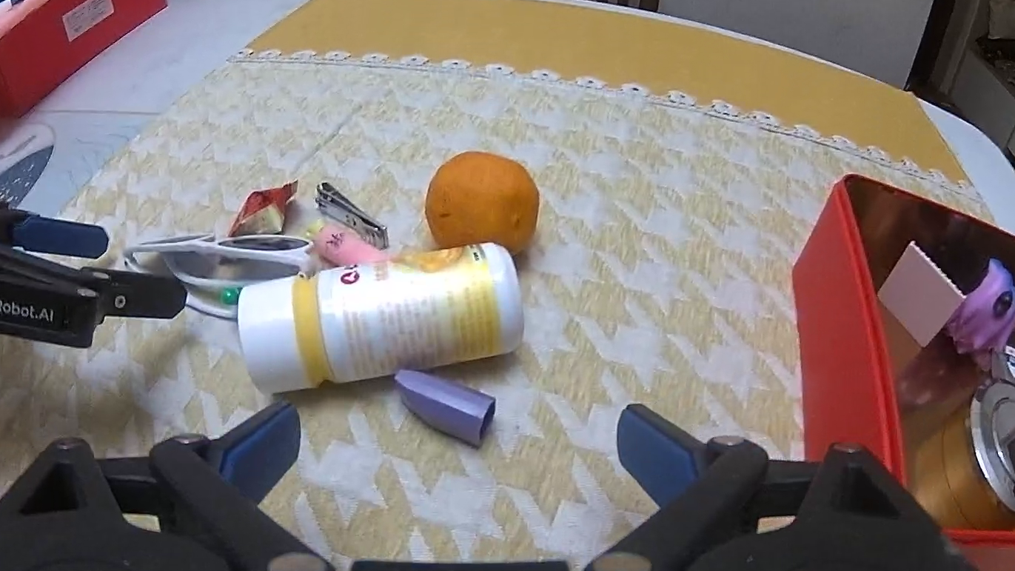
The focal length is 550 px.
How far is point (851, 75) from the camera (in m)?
0.439
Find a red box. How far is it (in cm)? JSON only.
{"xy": [849, 402], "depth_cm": 16.5}
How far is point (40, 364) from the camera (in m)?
0.230
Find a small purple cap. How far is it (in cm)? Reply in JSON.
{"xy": [454, 409], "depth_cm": 19.5}
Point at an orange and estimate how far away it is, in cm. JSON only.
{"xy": [483, 198], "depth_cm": 23.8}
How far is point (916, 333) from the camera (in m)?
0.216
